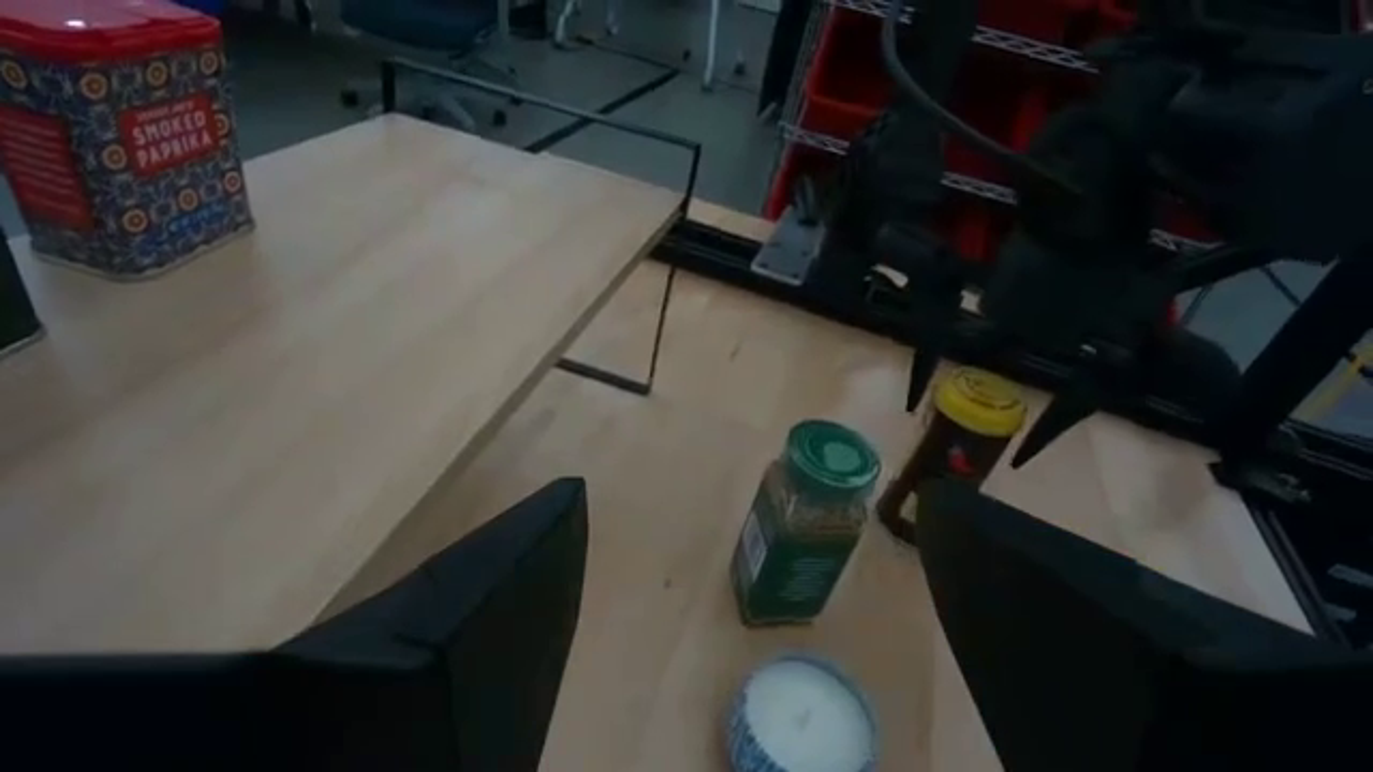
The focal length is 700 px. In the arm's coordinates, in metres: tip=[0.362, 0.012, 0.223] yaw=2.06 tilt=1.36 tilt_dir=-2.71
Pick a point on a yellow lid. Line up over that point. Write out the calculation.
Yellow lid: at (979, 399)
Going straight down, the gripper lands at: (658, 763)
Offset right in the picture ≈ 0.172 m
Offset up in the picture ≈ 0.231 m
Picture right, in the arm's axes = (cos(yaw), sin(yaw)) = (cos(2.06), sin(2.06)) = (-0.470, 0.883)
Picture up, in the arm's axes = (-sin(yaw), cos(yaw)) = (-0.883, -0.470)
Move = offset right × picture right + offset up × picture up = 0.172 × (-0.470, 0.883) + 0.231 × (-0.883, -0.470) = (-0.285, 0.043) m
Goal = tip + move = (0.362, 0.012) + (-0.285, 0.043) = (0.077, 0.055) m
Distance to move = √((-0.285)² + 0.043²) = 0.288 m
Lined up before the move (within 0.02 m)? 0.288 ≥ 0.02, so no
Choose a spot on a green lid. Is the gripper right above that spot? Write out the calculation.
Green lid: at (831, 457)
Going straight down, the gripper lands at: (658, 763)
Offset right in the picture ≈ 0.079 m
Offset up in the picture ≈ 0.165 m
Picture right, in the arm's axes = (cos(yaw), sin(yaw)) = (cos(2.06), sin(2.06)) = (-0.470, 0.883)
Picture up, in the arm's axes = (-sin(yaw), cos(yaw)) = (-0.883, -0.470)
Move = offset right × picture right + offset up × picture up = 0.079 × (-0.470, 0.883) + 0.165 × (-0.883, -0.470) = (-0.183, -0.008) m
Goal = tip + move = (0.362, 0.012) + (-0.183, -0.008) = (0.179, 0.004) m
Distance to move = √((-0.183)² + (-0.008)²) = 0.183 m
Lined up (within 0.02 m)? 0.183 ≥ 0.02, so no
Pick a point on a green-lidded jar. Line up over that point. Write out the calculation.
Green-lidded jar: at (807, 515)
Going straight down, the gripper lands at: (658, 763)
Offset right in the picture ≈ 0.074 m
Offset up in the picture ≈ 0.152 m
Picture right, in the arm's axes = (cos(yaw), sin(yaw)) = (cos(2.06), sin(2.06)) = (-0.470, 0.883)
Picture up, in the arm's axes = (-sin(yaw), cos(yaw)) = (-0.883, -0.470)
Move = offset right × picture right + offset up × picture up = 0.074 × (-0.470, 0.883) + 0.152 × (-0.883, -0.470) = (-0.169, -0.006) m
Goal = tip + move = (0.362, 0.012) + (-0.169, -0.006) = (0.193, 0.006) m
Distance to move = √((-0.169)² + (-0.006)²) = 0.169 m
Lined up before the move (within 0.02 m)? 0.169 ≥ 0.02, so no
